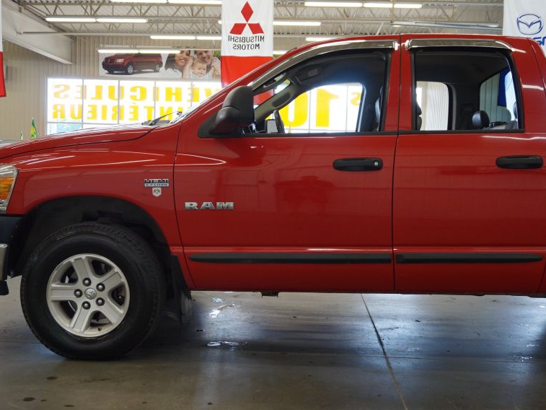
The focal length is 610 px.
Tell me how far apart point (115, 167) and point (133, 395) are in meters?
1.23

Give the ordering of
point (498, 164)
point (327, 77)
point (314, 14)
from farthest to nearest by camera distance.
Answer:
1. point (314, 14)
2. point (327, 77)
3. point (498, 164)

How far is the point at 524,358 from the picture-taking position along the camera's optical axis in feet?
12.3

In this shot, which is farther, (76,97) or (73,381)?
(76,97)

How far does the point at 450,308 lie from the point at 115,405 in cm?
304

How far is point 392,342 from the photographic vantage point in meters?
4.06

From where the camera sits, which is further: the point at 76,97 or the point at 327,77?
the point at 76,97

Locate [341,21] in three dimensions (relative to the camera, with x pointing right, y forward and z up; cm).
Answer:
(246, 2198, 659)

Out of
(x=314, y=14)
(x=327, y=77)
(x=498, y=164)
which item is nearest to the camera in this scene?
(x=498, y=164)

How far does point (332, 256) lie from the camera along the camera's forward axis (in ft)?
11.1

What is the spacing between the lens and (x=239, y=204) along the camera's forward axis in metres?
3.39

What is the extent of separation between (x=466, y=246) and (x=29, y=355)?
2.64 m

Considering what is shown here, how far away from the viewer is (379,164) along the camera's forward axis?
3322 millimetres

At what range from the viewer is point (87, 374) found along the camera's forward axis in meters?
3.40

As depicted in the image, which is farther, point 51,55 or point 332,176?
point 51,55

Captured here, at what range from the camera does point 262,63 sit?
12.0 m

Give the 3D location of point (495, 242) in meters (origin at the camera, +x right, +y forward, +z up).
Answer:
(1.20, 3.30, -0.20)

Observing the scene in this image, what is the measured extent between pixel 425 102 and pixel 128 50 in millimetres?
24725

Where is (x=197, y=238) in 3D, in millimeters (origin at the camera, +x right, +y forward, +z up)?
(-421, 3455, -188)

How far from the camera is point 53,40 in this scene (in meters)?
26.9

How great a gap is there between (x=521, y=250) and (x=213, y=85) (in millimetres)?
26179

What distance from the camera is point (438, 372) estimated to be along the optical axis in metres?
3.48

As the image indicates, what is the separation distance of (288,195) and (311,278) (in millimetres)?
494
